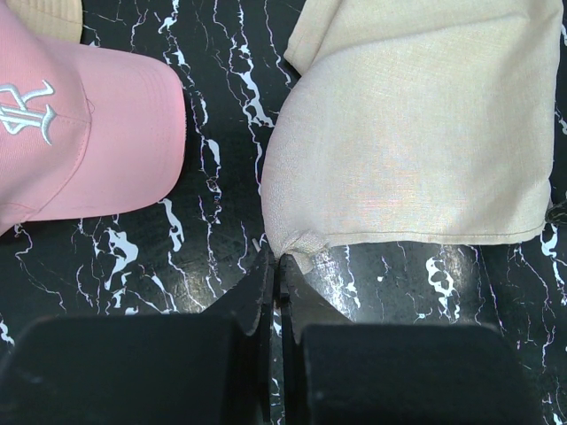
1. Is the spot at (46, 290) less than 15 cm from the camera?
no
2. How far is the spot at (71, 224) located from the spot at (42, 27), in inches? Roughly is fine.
7 in
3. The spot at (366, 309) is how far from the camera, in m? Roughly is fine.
0.35 m
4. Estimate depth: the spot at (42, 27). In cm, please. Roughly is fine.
32 cm
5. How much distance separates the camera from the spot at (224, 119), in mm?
346 mm
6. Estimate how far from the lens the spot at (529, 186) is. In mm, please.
317 mm
